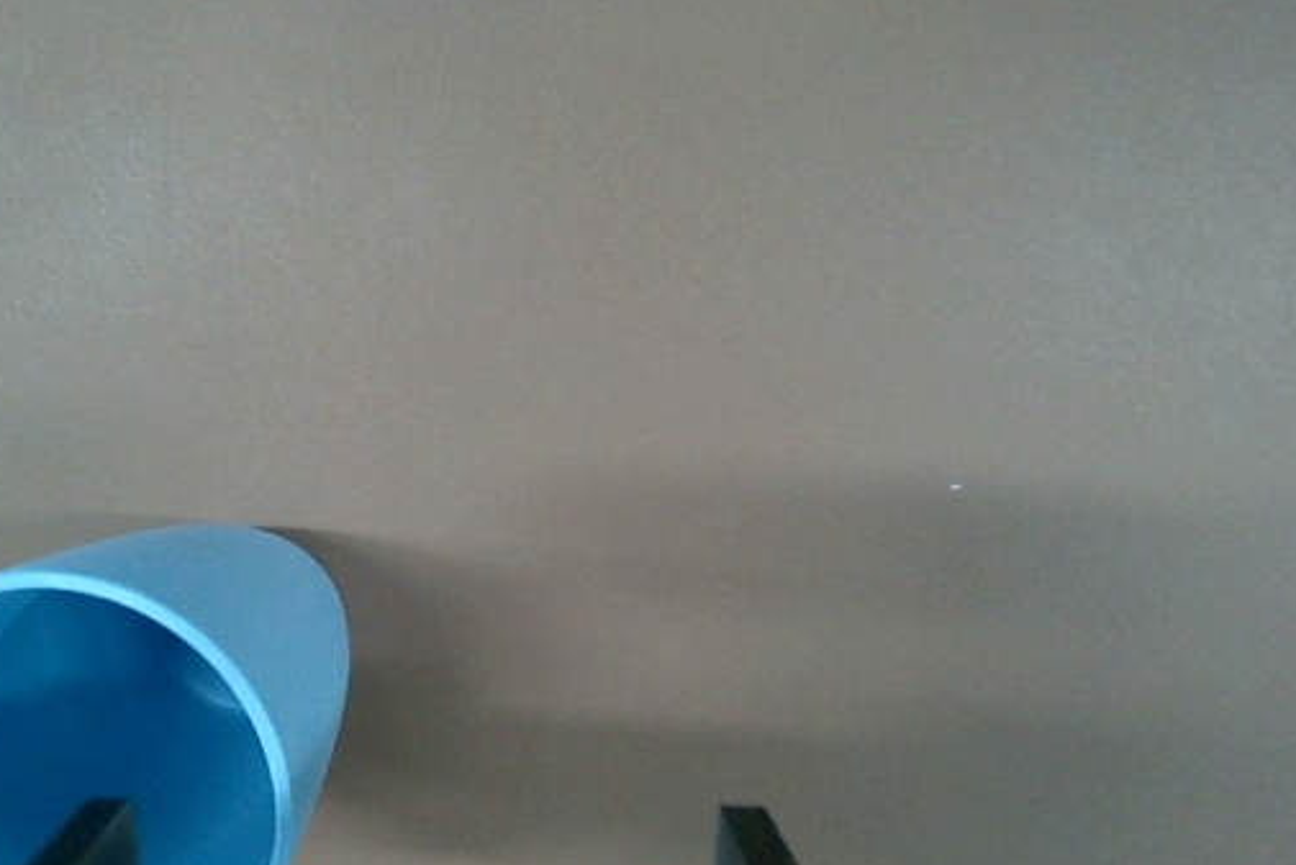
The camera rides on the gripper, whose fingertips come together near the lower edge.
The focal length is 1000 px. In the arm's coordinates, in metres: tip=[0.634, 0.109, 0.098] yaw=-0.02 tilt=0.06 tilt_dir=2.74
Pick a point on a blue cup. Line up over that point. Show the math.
Blue cup: at (162, 668)
Where the gripper would land: (479, 657)
Error right in the picture ≈ -0.085 m
Error up in the picture ≈ -0.003 m
Picture right, in the arm's axes = (cos(yaw), sin(yaw)) = (cos(-0.02), sin(-0.02)) = (1.000, -0.020)
Picture up, in the arm's axes = (-sin(yaw), cos(yaw)) = (0.020, 1.000)
Move = error right × picture right + error up × picture up = -0.085 × (1.000, -0.020) + (-0.003) × (0.020, 1.000) = (-0.085, -0.001) m
Target = tip + move = (0.634, 0.109) + (-0.085, -0.001) = (0.549, 0.108) m
Distance to move = √((-0.085)² + (-0.001)²) = 0.085 m
Lined up before the move (within 0.02 m)? 0.085 ≥ 0.02, so no
